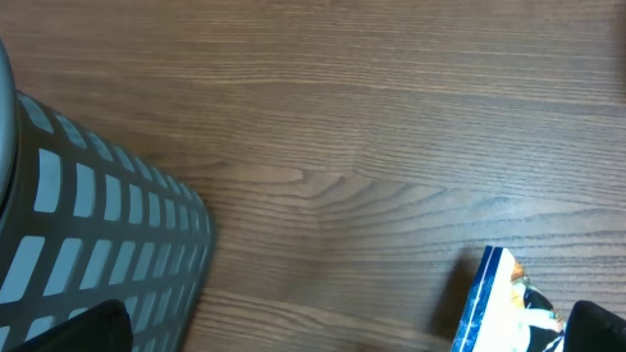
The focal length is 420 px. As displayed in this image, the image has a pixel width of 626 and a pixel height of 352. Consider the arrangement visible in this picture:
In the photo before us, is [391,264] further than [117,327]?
Yes

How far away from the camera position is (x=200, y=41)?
0.457m

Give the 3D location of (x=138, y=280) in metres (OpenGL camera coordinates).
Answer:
(-0.107, -0.065, -0.263)

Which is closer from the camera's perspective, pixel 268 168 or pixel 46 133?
pixel 46 133

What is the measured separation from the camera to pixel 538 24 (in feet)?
1.248

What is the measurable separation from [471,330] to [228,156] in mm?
272

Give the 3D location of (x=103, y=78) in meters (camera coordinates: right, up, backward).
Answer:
(-0.232, 0.108, -0.475)

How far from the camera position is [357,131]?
39.9 centimetres

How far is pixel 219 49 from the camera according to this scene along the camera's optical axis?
0.450m

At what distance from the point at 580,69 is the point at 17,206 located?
1.391 feet

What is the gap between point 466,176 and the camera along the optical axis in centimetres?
36.9

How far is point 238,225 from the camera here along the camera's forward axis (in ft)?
1.332

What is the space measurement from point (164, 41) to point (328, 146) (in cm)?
22.3

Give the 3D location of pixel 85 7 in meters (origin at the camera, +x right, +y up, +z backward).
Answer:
(-0.265, 0.197, -0.500)

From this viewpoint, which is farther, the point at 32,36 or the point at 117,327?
the point at 32,36

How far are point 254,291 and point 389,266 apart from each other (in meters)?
0.128

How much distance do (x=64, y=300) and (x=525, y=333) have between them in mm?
267

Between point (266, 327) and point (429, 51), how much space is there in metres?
0.302

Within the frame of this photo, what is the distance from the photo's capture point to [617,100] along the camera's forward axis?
35.2 centimetres

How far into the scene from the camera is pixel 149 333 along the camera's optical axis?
0.975 feet

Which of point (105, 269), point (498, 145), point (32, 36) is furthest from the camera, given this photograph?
point (32, 36)

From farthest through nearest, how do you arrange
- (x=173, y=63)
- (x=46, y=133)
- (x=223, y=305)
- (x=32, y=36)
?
(x=32, y=36)
(x=173, y=63)
(x=223, y=305)
(x=46, y=133)

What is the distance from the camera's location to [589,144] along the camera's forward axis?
0.351 metres
